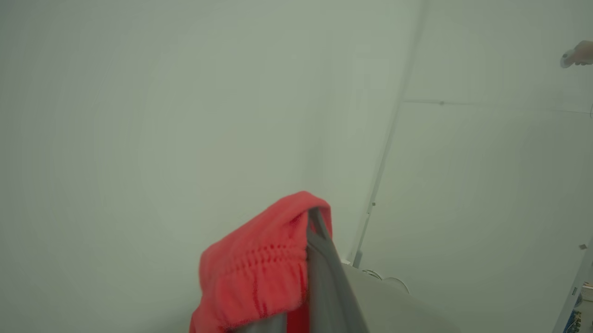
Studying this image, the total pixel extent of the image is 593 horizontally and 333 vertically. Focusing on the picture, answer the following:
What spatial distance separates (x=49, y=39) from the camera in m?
0.234
